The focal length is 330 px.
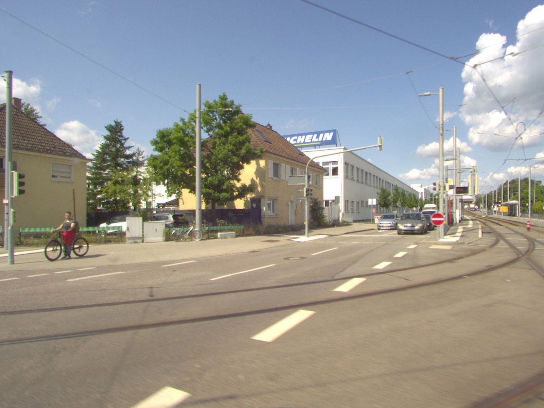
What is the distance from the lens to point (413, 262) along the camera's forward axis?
10045 millimetres

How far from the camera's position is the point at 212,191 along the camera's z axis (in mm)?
21612

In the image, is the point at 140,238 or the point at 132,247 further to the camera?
the point at 140,238

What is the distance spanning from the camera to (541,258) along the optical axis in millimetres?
10772

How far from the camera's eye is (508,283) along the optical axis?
7.04 meters

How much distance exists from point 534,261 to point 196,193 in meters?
19.3

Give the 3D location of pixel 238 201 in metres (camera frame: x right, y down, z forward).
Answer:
(-2.69, -0.19, 27.04)

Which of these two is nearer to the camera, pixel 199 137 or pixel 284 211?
pixel 199 137

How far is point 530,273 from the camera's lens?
26.5 feet

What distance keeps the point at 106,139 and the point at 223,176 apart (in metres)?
32.8

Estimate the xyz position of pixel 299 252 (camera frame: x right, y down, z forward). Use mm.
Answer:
(1172, 1982, 14223)

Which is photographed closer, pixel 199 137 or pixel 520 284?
pixel 520 284

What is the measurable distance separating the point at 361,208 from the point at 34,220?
43.5 m

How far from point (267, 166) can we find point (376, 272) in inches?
733

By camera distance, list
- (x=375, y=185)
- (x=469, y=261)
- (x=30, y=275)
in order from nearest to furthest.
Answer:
1. (x=30, y=275)
2. (x=469, y=261)
3. (x=375, y=185)

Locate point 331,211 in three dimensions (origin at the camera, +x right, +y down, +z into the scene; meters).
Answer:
(7.80, 0.94, 43.24)

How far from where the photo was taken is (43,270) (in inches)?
408

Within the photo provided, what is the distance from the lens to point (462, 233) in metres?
22.0

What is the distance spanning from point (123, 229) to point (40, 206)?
30.1 ft

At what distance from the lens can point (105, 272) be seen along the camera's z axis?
9.52 meters

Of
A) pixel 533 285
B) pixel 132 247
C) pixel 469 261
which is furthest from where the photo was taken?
pixel 132 247

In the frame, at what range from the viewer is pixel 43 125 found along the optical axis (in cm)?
2866

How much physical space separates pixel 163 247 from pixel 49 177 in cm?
1704
